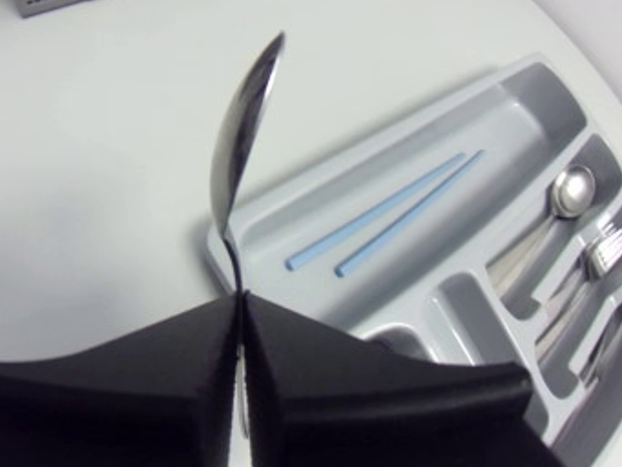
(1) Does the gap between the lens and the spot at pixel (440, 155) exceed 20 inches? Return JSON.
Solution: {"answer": false}
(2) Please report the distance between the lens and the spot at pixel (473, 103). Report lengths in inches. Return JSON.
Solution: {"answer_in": 11.4}
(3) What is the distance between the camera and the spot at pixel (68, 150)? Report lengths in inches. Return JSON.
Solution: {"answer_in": 9.0}
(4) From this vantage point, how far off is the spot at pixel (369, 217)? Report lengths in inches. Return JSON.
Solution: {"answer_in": 10.6}
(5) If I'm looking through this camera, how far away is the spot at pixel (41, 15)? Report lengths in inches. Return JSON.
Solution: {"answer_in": 10.1}
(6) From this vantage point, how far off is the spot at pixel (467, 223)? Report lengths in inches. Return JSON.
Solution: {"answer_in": 11.6}
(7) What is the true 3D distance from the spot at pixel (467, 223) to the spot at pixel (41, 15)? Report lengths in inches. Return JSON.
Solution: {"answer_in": 15.1}
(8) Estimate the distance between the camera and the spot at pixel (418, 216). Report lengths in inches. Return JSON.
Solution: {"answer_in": 11.2}
